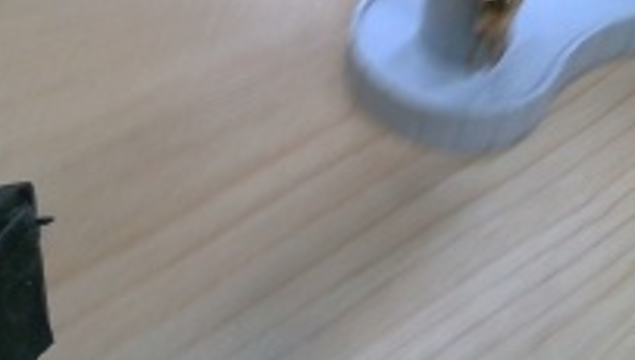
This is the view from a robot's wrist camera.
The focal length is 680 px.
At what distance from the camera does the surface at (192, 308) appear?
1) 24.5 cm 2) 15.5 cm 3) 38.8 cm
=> 2
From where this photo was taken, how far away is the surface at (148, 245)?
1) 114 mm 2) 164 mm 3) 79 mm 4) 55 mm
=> 2
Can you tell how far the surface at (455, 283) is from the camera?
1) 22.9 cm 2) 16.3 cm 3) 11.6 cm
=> 2
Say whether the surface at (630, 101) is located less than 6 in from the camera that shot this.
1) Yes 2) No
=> 2
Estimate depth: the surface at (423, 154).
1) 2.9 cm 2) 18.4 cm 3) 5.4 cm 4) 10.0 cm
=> 2
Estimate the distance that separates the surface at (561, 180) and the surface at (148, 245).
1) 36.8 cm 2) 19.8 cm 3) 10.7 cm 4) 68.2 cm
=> 3
